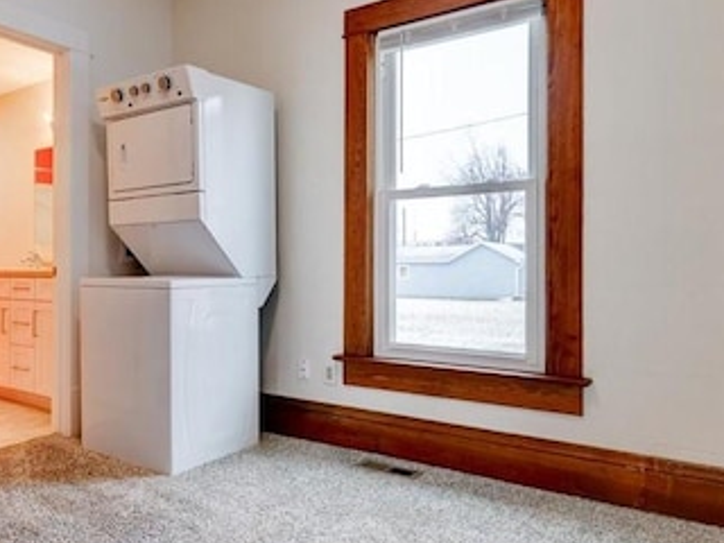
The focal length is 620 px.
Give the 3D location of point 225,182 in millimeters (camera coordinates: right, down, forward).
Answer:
(-657, -423, 2855)

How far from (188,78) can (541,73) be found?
1.49 meters

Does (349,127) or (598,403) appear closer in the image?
(598,403)

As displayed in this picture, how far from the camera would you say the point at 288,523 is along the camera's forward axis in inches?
84.5

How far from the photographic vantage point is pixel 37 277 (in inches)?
143

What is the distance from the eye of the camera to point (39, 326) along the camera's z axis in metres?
3.60

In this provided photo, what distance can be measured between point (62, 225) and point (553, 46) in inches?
95.9

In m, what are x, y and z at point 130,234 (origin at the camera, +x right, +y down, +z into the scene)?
(-1.21, -0.19, 3.04)

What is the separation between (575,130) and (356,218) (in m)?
1.00

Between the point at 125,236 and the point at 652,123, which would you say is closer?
the point at 652,123

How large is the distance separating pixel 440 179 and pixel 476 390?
37.4 inches

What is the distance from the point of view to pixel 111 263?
3.32 m

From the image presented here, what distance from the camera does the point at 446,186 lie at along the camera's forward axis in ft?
9.69

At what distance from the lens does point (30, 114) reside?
470cm

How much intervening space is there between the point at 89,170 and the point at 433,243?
1835 millimetres

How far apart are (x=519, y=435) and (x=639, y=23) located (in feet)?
5.37

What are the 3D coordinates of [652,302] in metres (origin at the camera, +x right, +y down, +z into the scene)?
(1.01, 0.11, 2.52)

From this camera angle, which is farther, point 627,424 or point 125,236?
point 125,236

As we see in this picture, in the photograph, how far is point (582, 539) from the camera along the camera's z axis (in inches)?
87.1

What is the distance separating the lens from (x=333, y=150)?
124 inches

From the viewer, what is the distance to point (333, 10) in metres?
3.13
